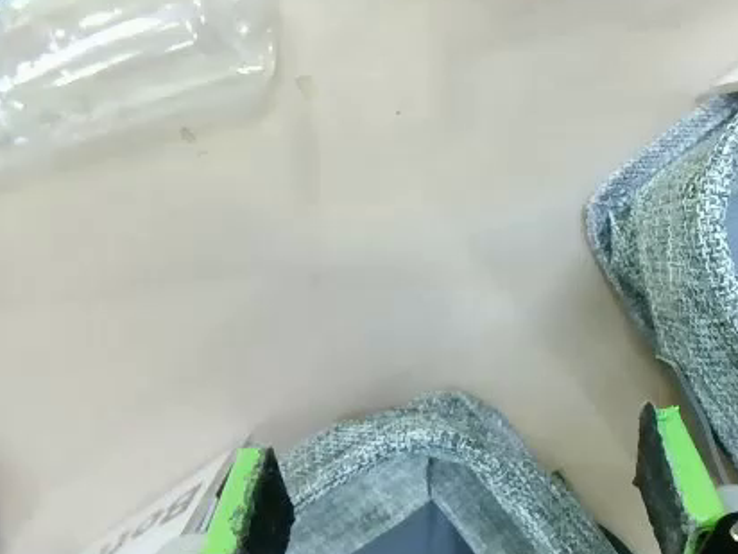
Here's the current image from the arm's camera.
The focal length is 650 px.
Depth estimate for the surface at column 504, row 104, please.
approximately 25.0 centimetres

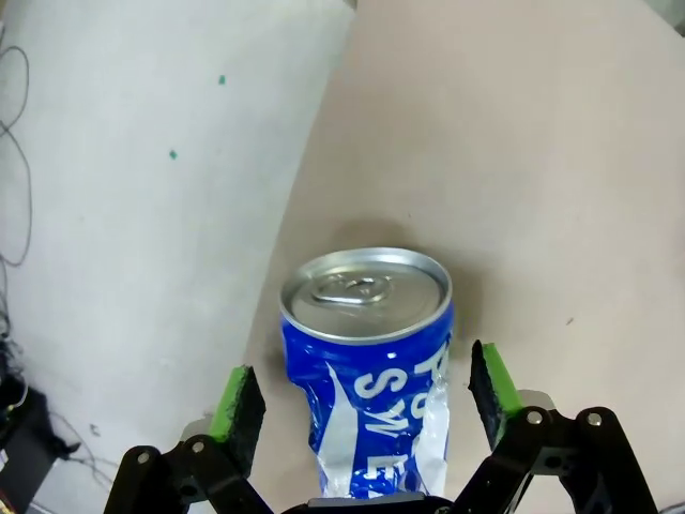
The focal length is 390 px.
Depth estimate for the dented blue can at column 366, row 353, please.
approximately 9.6 centimetres

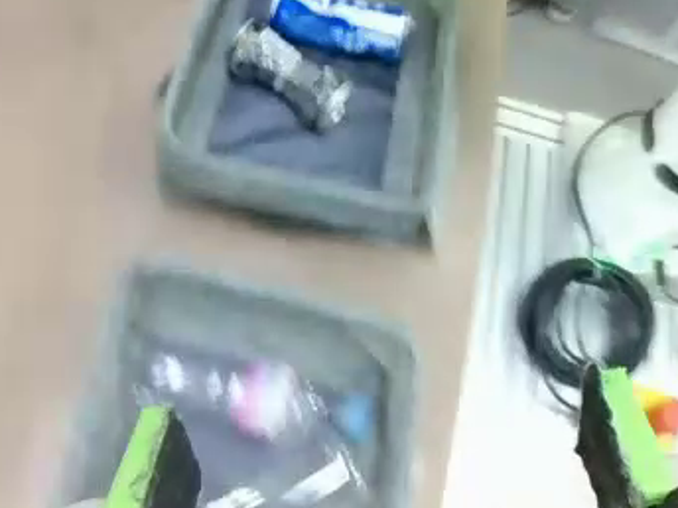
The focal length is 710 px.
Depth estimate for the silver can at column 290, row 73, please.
approximately 61.7 centimetres

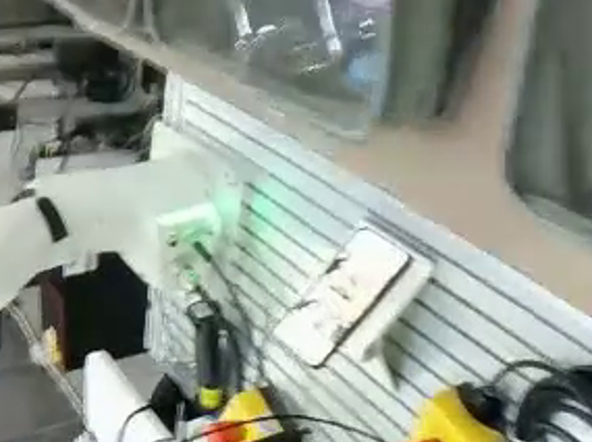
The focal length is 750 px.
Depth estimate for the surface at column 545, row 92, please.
approximately 36.8 centimetres

